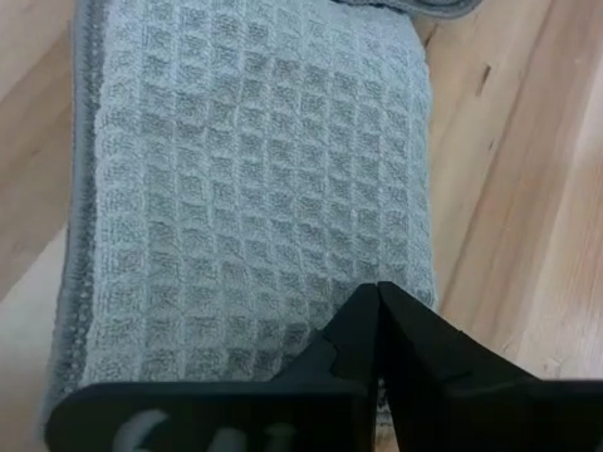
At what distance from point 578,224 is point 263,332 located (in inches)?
5.06

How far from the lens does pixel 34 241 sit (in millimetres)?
96

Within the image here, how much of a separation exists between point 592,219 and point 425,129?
0.086 meters

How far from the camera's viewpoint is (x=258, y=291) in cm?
10.0

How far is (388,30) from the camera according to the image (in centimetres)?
12.4

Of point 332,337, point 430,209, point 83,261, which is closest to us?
point 332,337

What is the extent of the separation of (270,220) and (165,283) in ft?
0.094

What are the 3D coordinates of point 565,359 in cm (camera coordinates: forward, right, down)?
(13.1, 9.1, 4.6)

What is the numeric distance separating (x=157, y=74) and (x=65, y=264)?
0.160 feet

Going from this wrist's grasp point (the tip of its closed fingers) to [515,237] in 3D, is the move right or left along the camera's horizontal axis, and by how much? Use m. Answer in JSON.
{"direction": "right", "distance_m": 0.056}

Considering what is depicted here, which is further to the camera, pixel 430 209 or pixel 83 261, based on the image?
pixel 430 209

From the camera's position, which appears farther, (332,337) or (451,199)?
(451,199)

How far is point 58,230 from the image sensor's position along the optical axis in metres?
0.098

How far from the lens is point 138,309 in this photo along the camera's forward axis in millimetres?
91

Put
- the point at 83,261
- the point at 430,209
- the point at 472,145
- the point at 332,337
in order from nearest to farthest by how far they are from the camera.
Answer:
the point at 332,337 → the point at 83,261 → the point at 430,209 → the point at 472,145

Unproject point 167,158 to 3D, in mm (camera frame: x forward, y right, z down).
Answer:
(99, -31, -16)

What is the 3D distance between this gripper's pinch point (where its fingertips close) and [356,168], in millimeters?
37

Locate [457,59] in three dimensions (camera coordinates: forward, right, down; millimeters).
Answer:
(148, 59, -62)

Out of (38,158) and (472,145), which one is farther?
(472,145)

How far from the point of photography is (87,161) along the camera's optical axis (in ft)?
0.318

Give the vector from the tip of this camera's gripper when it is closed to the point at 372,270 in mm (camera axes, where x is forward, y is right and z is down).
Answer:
(1, 0, -8)

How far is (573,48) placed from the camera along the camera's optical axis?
0.171 meters

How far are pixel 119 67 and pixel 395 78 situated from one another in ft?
0.243

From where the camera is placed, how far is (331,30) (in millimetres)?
116

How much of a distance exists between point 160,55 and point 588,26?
192 millimetres

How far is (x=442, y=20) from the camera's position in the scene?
0.490 feet

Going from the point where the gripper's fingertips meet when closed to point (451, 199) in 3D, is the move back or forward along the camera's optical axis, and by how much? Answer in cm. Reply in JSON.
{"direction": "forward", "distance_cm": 2.4}
